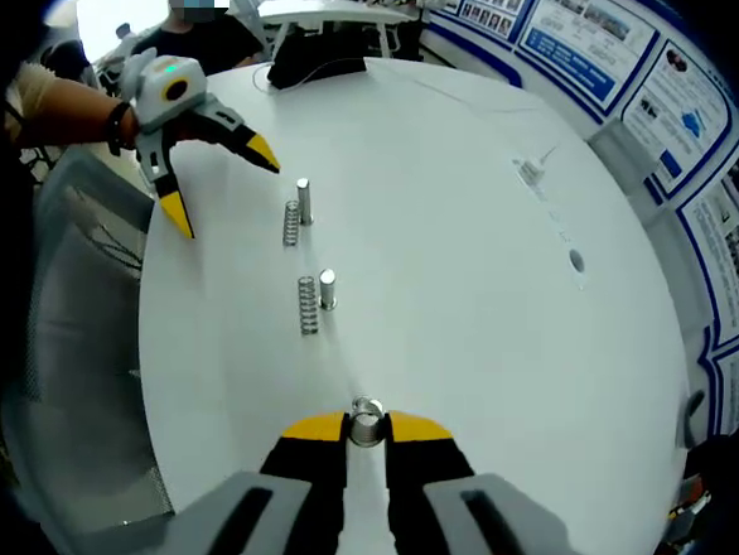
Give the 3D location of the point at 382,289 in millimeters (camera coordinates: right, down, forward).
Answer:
(13, 12, 259)

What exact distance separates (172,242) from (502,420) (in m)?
0.411

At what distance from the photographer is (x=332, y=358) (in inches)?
8.81

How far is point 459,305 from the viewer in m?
0.265

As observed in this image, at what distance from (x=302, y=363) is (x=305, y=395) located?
1.11 inches

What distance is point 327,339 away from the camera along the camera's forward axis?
0.231m

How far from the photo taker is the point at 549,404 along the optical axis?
0.230 meters

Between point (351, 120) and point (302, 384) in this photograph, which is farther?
point (351, 120)

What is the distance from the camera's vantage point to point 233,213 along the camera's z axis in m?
0.273

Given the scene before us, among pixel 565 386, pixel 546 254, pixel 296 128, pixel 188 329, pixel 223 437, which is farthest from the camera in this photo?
pixel 296 128

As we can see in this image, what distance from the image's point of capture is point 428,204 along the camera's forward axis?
318 millimetres

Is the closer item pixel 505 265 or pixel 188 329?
pixel 188 329

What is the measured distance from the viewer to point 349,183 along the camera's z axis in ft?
1.032

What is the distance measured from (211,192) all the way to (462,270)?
32.0 cm

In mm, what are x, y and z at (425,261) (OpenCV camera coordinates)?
(60, -17, 281)

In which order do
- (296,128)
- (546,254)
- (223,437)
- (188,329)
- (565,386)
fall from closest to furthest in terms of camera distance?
1. (223,437)
2. (188,329)
3. (565,386)
4. (546,254)
5. (296,128)

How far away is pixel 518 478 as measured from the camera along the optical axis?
18.9 cm

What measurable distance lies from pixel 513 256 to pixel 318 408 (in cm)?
28.8

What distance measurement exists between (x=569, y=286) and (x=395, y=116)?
39.5 centimetres

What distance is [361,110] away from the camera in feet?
1.313

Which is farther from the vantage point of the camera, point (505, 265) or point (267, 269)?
point (505, 265)

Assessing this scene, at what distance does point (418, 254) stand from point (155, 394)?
313 mm

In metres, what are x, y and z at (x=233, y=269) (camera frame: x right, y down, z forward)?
(-0.137, -0.009, 0.245)
